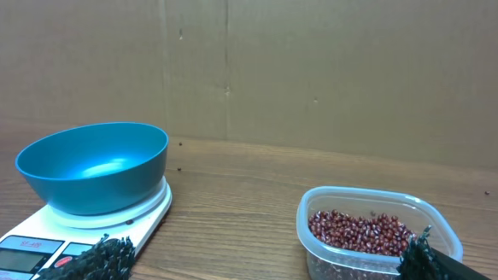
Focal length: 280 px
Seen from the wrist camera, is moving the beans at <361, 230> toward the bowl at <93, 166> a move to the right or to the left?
left
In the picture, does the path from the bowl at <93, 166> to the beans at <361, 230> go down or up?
down
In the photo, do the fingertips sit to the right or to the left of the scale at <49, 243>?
right
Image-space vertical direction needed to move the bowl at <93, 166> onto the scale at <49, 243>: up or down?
down
